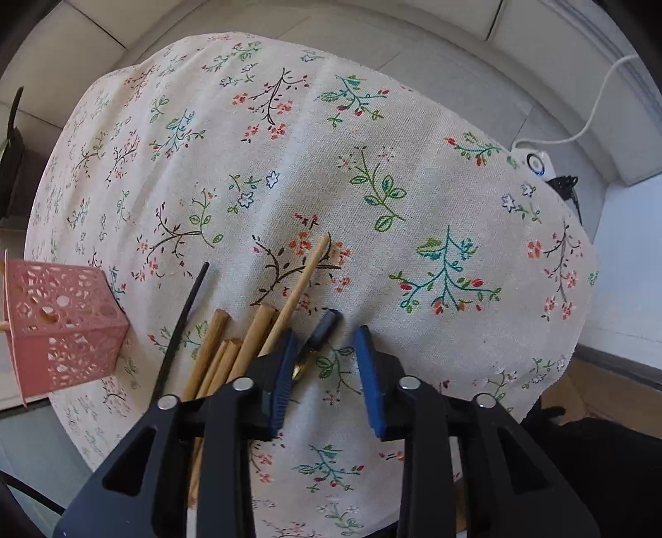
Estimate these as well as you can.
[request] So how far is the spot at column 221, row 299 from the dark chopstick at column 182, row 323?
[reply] That's roughly 34mm.
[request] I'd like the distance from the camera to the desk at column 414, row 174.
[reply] I'd say 117mm.
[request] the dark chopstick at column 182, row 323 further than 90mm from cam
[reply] yes
